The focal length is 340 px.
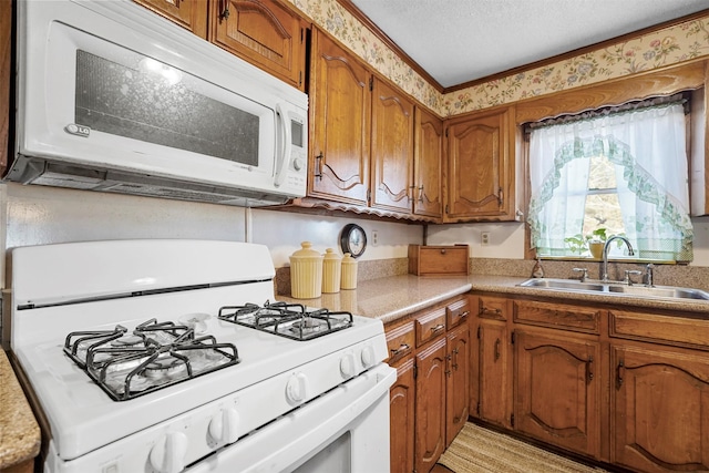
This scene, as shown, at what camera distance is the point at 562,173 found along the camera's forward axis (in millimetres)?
2410

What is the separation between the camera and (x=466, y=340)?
2.05 m

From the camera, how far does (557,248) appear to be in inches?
94.6

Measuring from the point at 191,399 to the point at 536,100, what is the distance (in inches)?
103

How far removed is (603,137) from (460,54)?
1.09 m

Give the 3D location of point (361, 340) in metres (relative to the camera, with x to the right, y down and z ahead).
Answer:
(0.02, 0.31, 1.01)

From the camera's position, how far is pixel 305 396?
30.4 inches

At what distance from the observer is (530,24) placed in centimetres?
193

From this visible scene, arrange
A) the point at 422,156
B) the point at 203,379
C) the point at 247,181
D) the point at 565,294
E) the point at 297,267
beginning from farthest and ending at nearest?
1. the point at 422,156
2. the point at 565,294
3. the point at 297,267
4. the point at 247,181
5. the point at 203,379

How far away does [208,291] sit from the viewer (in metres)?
1.19

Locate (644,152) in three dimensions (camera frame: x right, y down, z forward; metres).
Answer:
(1.80, -0.52, 2.10)

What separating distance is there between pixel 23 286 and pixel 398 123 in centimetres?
183

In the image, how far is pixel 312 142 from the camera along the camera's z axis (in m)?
1.43

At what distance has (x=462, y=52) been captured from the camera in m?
2.21

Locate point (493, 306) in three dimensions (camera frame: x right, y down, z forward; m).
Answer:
(0.83, 0.42, 2.02)

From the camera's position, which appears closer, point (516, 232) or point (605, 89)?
point (605, 89)

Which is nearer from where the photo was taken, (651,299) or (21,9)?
(21,9)

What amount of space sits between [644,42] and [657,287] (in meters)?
1.44

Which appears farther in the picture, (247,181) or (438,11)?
(438,11)

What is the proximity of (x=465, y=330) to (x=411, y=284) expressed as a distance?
1.39 feet

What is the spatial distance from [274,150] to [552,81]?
2.11 m

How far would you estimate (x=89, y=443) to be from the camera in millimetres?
474

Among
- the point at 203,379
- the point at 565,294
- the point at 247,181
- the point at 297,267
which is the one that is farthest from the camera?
the point at 565,294
